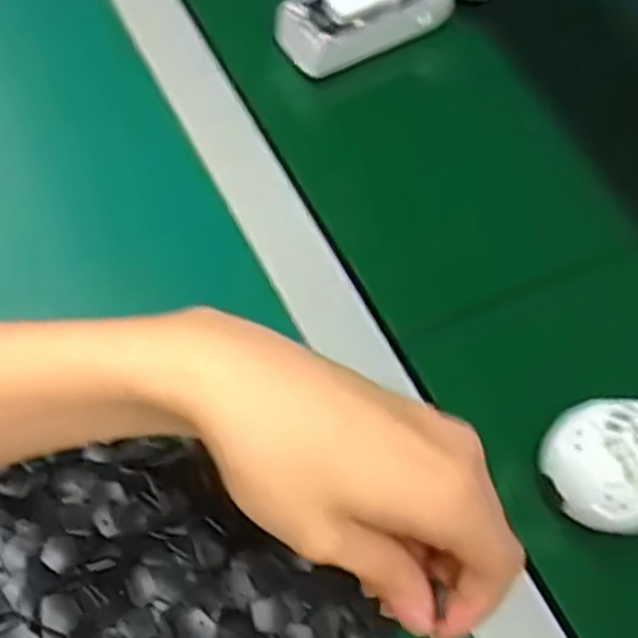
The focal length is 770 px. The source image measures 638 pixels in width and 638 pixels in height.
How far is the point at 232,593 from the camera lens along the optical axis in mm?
348

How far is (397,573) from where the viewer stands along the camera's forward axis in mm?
277

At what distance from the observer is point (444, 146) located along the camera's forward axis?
687mm

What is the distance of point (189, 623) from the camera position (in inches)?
12.83

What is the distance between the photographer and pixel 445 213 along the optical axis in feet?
2.345

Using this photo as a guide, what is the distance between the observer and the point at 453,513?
25.2 centimetres

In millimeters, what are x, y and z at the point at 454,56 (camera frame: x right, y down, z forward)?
(88, -181, 629)

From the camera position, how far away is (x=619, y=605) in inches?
17.64

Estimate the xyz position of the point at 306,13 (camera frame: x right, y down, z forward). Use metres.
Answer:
(-0.015, -0.190, 0.542)

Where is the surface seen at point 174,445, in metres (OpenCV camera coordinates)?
(-0.076, 0.067, 0.388)

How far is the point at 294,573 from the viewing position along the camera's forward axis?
14.51 inches

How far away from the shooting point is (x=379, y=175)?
0.707 meters
